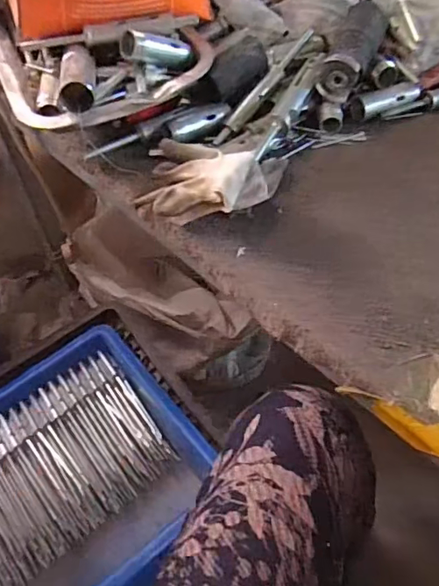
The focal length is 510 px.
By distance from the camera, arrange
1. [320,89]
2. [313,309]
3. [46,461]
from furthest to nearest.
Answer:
[46,461], [320,89], [313,309]

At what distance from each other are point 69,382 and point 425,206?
16.82 inches

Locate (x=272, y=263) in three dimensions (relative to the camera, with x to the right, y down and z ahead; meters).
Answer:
(0.042, -0.023, 0.398)

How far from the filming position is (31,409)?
0.582 m

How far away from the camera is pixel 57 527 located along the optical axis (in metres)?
0.577

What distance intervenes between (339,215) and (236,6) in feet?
0.880

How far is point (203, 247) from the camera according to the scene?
0.413 metres

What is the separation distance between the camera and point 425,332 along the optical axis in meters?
0.367

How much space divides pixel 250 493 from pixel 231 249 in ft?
0.628

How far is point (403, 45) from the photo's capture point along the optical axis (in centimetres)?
51.3

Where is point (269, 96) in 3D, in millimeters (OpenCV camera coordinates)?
(49, -191, 492)

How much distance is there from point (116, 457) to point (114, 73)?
41.8 centimetres

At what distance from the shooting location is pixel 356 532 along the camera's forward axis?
42.3 centimetres

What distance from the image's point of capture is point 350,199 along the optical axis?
1.467 ft

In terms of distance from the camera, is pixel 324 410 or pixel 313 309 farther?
pixel 324 410

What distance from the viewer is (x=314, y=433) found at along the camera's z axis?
41.1 centimetres

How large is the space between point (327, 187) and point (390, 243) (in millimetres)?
80

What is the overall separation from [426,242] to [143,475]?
0.415 metres

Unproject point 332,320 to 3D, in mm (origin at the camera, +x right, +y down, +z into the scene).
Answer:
(82, 20, 369)

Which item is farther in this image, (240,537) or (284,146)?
(284,146)

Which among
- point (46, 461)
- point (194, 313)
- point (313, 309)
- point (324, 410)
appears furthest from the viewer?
point (194, 313)

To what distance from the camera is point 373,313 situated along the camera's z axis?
0.374 meters

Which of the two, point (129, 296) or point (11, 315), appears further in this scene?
point (11, 315)
